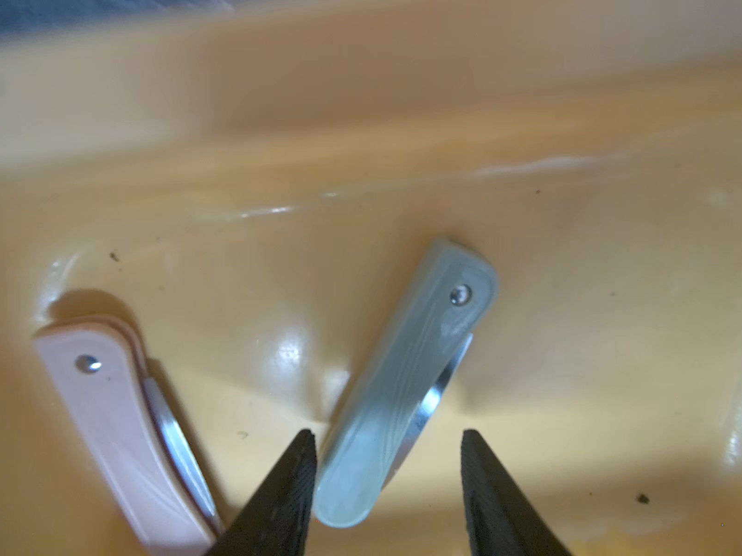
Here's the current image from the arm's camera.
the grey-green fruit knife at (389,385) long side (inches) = 3.8
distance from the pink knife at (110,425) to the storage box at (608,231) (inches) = 6.3
